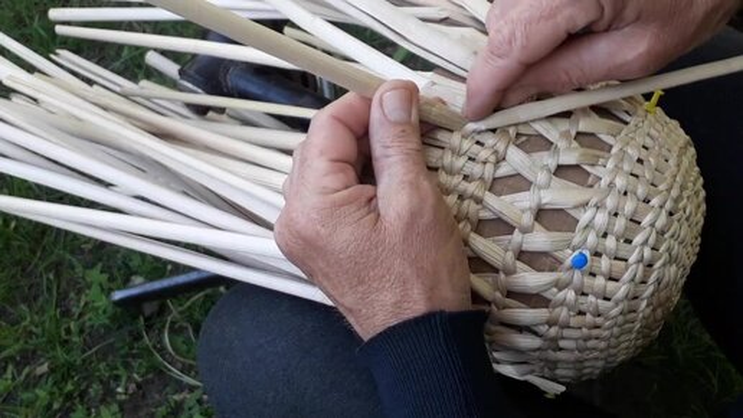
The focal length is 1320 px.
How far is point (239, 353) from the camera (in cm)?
95.7
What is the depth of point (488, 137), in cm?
78.8
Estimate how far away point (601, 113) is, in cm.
80.8
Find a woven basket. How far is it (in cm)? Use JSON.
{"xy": [570, 219], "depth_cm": 77.4}
